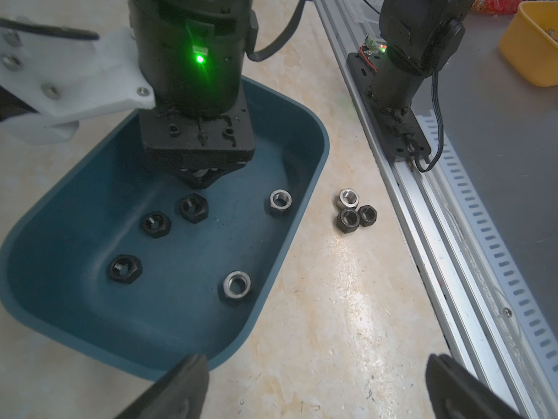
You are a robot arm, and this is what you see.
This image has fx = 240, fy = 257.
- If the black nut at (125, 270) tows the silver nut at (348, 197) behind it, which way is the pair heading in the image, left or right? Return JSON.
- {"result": "left"}
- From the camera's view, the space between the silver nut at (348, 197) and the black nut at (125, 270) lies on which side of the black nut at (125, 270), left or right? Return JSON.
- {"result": "right"}
